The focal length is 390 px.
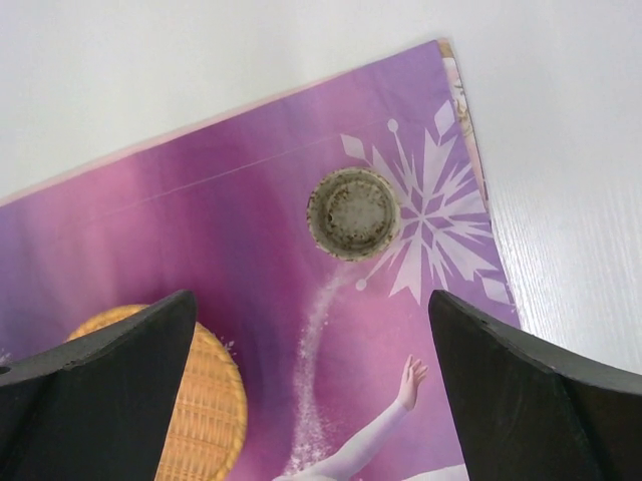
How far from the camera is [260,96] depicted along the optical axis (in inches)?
13.74

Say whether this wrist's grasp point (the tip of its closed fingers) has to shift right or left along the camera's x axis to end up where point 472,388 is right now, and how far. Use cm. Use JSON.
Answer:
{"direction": "right", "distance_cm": 4.6}

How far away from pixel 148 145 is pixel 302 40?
0.17 metres

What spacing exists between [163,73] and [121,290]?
21.4 cm

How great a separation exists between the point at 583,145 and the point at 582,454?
0.30 metres

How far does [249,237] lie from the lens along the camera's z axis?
35.8 centimetres

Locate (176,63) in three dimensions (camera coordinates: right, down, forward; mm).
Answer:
(-136, -169, 365)

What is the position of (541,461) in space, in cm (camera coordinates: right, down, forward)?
(4.3, 4.3, 7.6)

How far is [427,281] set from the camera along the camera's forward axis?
1.069ft

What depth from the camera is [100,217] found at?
0.39 meters

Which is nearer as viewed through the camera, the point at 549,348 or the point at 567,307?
the point at 549,348

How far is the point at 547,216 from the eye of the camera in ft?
1.00

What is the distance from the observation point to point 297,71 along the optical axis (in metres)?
0.34

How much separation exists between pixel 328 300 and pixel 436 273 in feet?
0.31

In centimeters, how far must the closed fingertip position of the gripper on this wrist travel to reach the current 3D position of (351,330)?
20.4

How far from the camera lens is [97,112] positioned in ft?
1.26

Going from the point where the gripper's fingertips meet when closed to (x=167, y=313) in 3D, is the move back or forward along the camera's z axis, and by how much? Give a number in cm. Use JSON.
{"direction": "back", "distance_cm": 2.8}

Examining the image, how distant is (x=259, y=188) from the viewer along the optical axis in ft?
1.16

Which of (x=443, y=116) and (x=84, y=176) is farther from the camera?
(x=84, y=176)

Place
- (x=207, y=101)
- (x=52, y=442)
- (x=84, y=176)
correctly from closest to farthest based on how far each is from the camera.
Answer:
1. (x=52, y=442)
2. (x=207, y=101)
3. (x=84, y=176)

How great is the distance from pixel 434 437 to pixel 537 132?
26.4 centimetres

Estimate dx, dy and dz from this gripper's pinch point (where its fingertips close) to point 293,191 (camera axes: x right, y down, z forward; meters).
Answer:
(-0.020, -0.066, 0.198)

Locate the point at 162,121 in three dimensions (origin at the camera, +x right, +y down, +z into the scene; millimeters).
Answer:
(-151, -116, 371)

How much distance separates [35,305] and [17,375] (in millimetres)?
424

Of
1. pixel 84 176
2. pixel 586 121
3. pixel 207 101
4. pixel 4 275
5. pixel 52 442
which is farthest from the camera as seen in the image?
pixel 4 275

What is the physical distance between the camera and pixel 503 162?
311mm

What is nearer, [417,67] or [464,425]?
[464,425]
